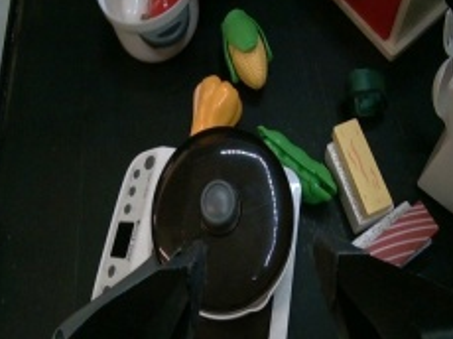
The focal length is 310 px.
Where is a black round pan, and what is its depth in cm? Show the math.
Position in the image: (227, 205)
Edge pixels: (152, 223), (292, 223)
Apparent size = 292 − 152 = 140 px
True size ≈ 10.6 cm
Depth = focal length × true size ÷ apparent size = 310 × 10.6 ÷ 140 = 23.5 cm
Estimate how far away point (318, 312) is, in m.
0.277
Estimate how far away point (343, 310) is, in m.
0.120
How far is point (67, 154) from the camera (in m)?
0.352
